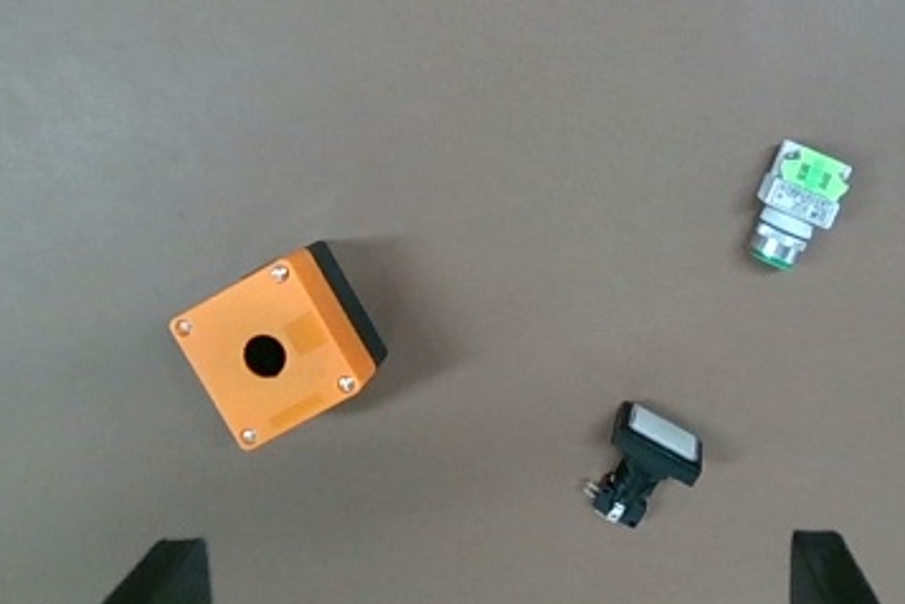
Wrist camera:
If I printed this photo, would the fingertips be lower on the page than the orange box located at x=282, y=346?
yes
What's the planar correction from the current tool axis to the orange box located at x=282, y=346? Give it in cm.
13.5 left and 4.8 down
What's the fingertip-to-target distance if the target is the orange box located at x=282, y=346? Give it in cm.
36.0
